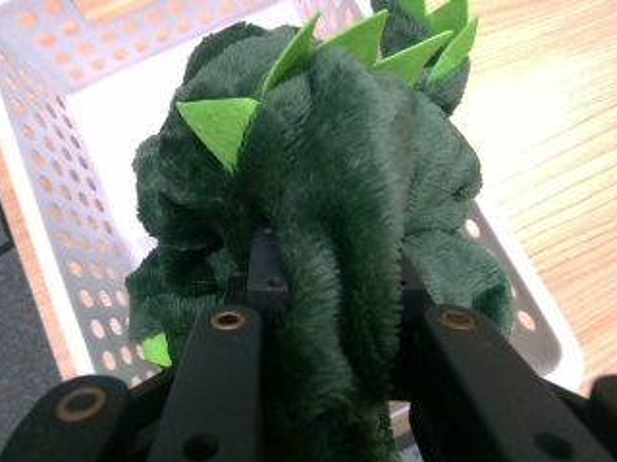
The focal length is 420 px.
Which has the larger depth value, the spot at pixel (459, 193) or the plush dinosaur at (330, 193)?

The farther one is the spot at pixel (459, 193).

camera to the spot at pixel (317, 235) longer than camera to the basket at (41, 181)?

No

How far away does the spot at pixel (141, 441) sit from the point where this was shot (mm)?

It's about 62 millimeters away.

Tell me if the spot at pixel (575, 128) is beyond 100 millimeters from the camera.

Yes

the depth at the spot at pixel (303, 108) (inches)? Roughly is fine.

It's about 3 inches away.

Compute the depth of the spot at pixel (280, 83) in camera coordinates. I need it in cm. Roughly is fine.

Approximately 9 centimeters.

